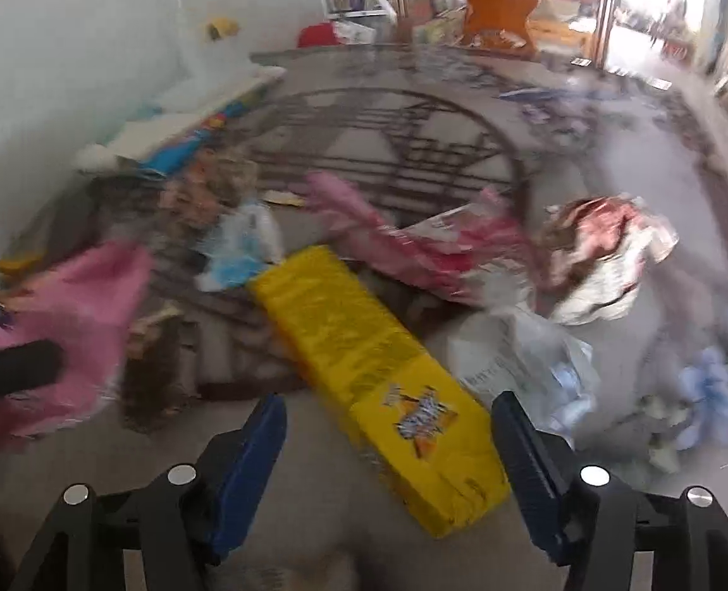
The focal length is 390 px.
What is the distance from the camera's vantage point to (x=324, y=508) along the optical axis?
159mm

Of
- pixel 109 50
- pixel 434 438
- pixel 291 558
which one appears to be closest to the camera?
pixel 434 438

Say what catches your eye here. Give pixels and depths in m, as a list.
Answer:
- yellow box (377, 376): 0.133 m

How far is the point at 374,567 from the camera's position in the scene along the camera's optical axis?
138 millimetres

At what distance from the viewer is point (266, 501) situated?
16.4cm

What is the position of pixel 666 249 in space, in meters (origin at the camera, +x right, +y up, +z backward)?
(0.159, 0.025, -0.159)

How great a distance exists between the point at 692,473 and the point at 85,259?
1.068 ft

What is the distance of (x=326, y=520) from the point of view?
0.509 feet

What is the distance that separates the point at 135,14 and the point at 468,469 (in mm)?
797

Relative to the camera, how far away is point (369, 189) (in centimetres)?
30.5

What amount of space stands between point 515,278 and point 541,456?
0.126m

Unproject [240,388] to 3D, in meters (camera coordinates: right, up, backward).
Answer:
(-0.070, -0.052, -0.207)

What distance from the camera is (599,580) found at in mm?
40

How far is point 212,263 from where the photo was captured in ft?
0.785

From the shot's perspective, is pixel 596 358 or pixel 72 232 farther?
pixel 72 232

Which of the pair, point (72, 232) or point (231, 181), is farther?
point (72, 232)

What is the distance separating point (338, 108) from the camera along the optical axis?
42.6cm
